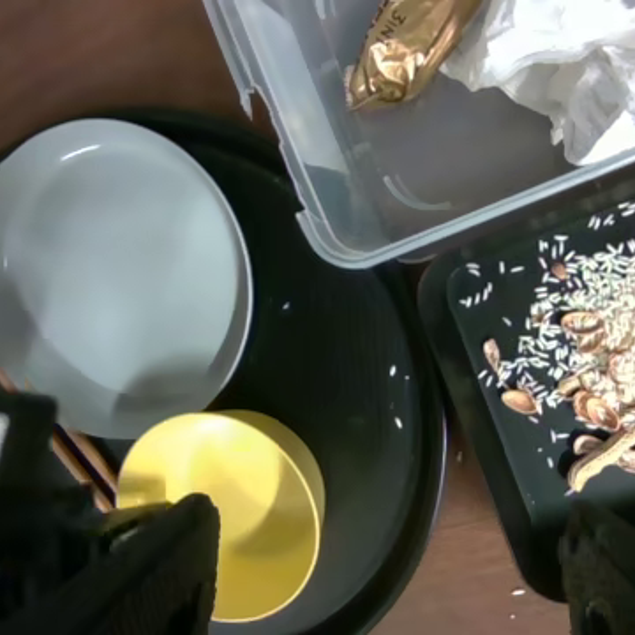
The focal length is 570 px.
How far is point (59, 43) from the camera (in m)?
0.350
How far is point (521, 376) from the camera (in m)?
0.310
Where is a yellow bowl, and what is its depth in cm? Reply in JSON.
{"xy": [228, 455], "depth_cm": 34.0}
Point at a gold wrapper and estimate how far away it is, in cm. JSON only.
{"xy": [417, 25], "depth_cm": 27.7}
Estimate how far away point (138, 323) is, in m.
0.355
